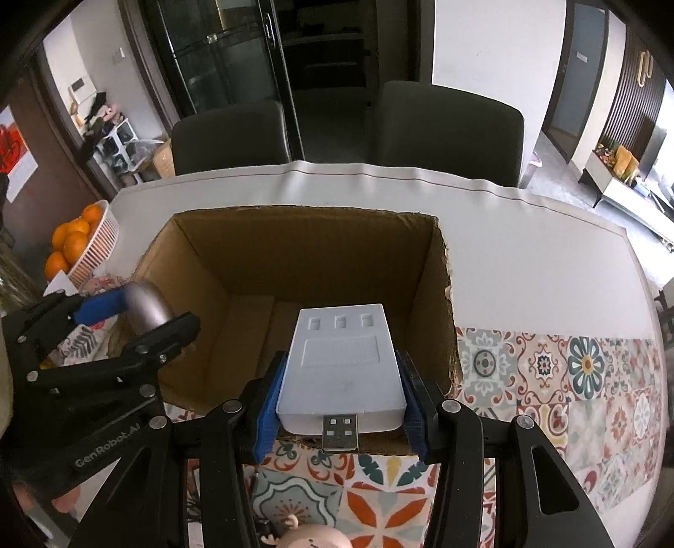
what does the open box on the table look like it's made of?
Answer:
It looks like brown cardboard.
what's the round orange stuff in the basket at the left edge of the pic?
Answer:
oranges, or similar citrus fruit
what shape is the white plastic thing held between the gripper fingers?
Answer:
flat and boxy, roughly rectangular
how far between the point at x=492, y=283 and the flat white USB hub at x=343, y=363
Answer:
roughly 11.3 inches
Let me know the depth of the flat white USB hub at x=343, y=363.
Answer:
roughly 4.1 inches
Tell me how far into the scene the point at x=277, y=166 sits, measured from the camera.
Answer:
roughly 18.6 inches
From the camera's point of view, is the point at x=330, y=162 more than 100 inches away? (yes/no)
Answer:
no
